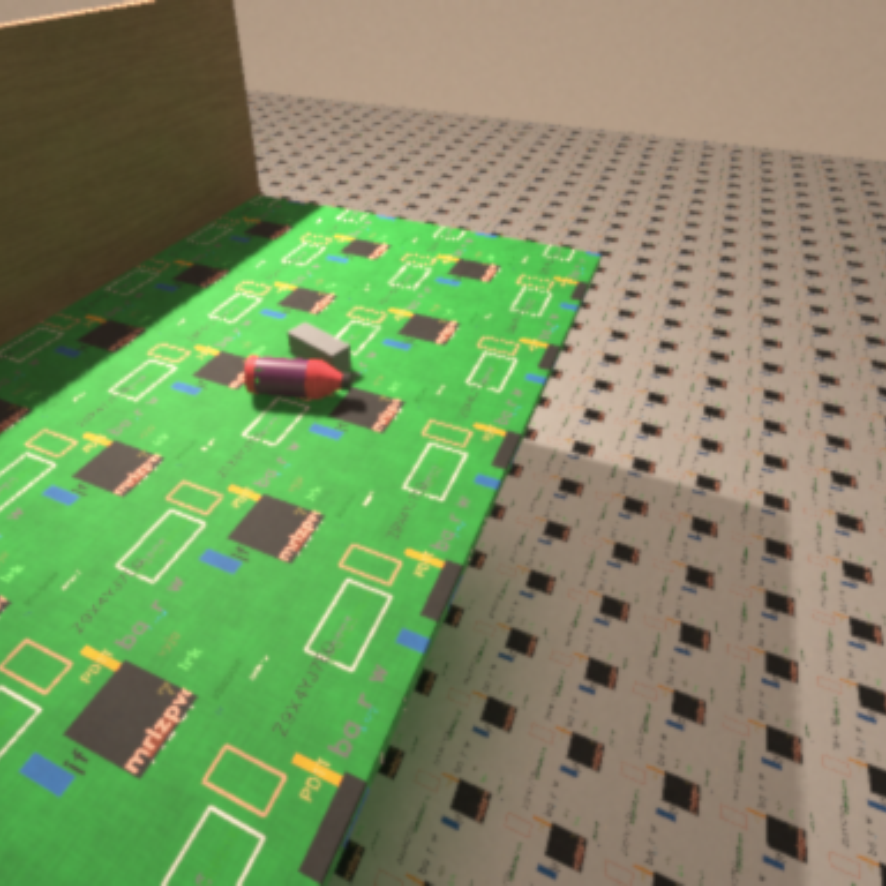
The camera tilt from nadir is 48°.
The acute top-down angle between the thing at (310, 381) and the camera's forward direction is 89°.
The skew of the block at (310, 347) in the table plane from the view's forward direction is 55°.
